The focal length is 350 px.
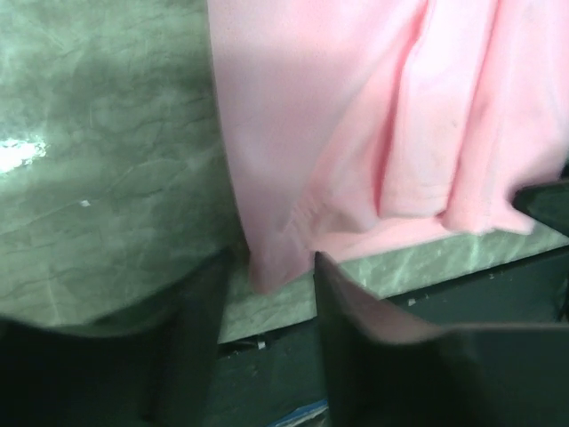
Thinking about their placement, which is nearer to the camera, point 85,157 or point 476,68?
point 85,157

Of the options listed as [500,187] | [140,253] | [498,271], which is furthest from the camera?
[498,271]

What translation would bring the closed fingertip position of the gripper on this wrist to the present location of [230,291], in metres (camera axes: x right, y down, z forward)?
(-0.018, 0.017, 0.011)

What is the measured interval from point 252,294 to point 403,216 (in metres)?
0.084

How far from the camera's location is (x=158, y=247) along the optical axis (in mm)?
137

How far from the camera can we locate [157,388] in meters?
0.065

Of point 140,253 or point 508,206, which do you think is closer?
point 140,253

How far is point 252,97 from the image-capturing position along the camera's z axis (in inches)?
5.03

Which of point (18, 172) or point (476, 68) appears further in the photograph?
point (476, 68)

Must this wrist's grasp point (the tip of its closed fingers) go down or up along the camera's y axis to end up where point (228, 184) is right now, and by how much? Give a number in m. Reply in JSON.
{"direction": "up", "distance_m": 0.030}

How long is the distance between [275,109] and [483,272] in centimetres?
20.6

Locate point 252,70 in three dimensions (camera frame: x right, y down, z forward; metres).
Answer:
(-0.011, -0.052, 0.125)

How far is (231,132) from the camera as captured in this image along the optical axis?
13.0 centimetres

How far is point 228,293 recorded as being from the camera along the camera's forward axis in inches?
5.76

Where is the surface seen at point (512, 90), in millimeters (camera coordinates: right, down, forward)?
(117, -64, 175)

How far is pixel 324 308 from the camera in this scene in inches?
3.53

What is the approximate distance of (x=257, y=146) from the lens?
0.438 feet

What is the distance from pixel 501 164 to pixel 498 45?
0.061m

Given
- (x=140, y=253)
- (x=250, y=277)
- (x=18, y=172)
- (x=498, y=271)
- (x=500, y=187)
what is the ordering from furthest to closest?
(x=498, y=271) > (x=500, y=187) > (x=250, y=277) > (x=140, y=253) > (x=18, y=172)

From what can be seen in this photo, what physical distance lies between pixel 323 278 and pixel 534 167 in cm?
16.9

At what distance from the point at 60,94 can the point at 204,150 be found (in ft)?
0.156

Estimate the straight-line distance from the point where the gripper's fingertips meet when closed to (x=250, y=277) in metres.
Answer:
0.018

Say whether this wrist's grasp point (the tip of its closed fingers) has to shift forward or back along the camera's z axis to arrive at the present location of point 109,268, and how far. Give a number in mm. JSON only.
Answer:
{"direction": "back", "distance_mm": 18}

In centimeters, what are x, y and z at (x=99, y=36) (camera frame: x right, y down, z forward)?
(-5.5, -5.4, 10.2)

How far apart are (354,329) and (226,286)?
7.6cm

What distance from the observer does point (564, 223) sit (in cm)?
18.6

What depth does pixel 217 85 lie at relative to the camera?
0.122 meters
